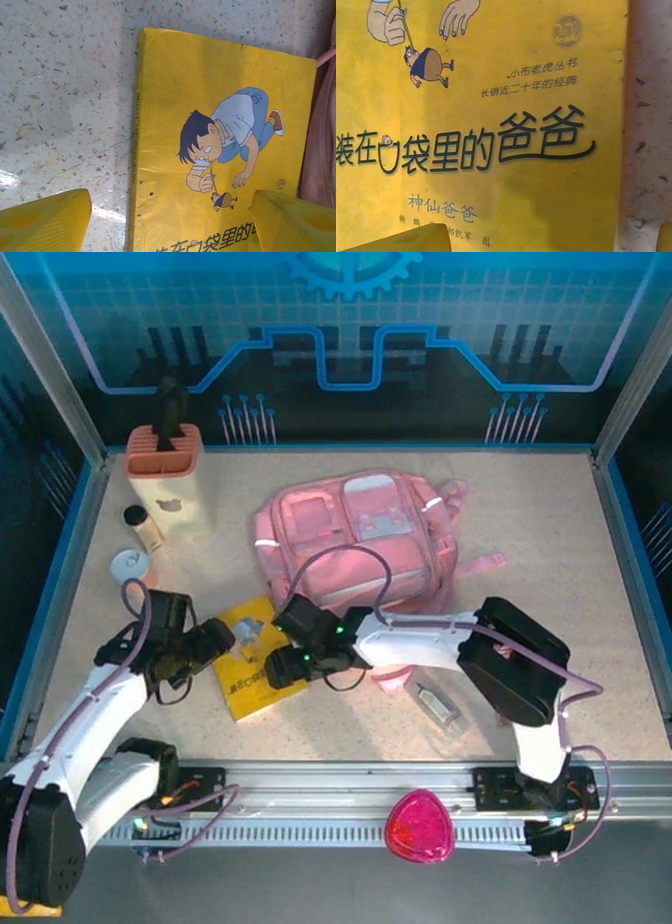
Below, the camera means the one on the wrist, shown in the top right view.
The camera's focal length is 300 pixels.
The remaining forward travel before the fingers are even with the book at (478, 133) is 2.7cm.
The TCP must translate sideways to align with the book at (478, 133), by 2.7cm left.
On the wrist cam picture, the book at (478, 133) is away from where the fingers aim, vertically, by 2.3cm up.
